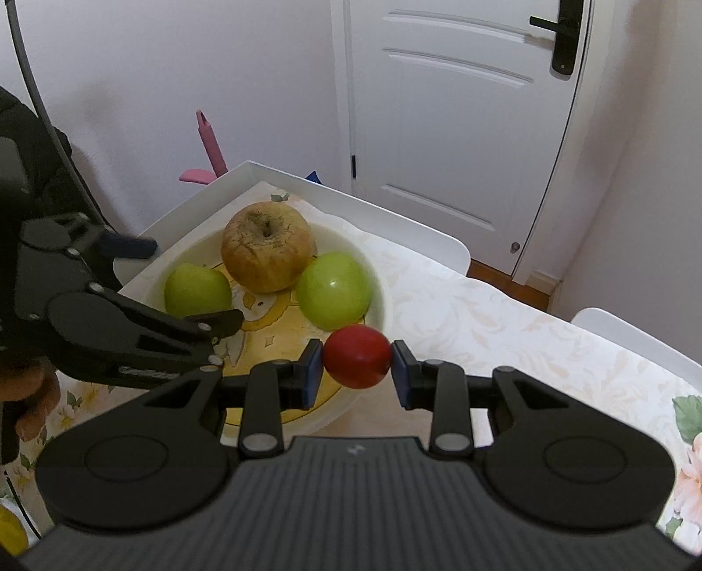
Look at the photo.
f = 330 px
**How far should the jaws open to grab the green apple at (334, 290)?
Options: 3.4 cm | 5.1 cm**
5.1 cm

